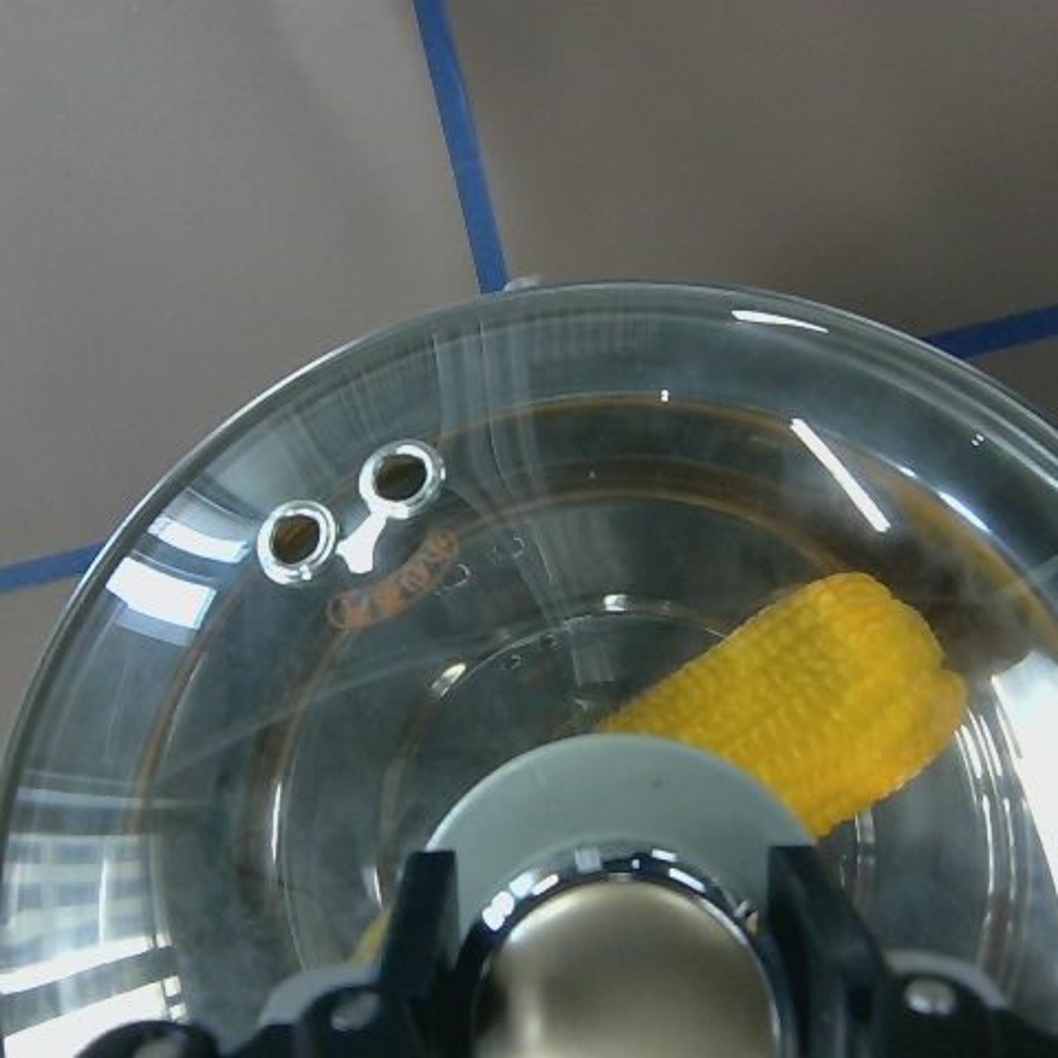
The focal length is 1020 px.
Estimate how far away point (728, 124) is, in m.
0.342
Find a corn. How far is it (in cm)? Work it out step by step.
Pixel: (825, 695)
Opposite edges: (733, 633), (858, 811)
Size in the image = √((858 − 733)² + (811 − 633)²) = 218 px
Physical size ≈ 4.8 cm
Depth = focal length × physical size / size in the image = 1020 × 4.8 / 218 = 22.5 cm
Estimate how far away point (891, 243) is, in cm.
33.2
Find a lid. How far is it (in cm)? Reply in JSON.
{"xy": [556, 516], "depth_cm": 24.6}
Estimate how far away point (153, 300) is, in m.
0.352
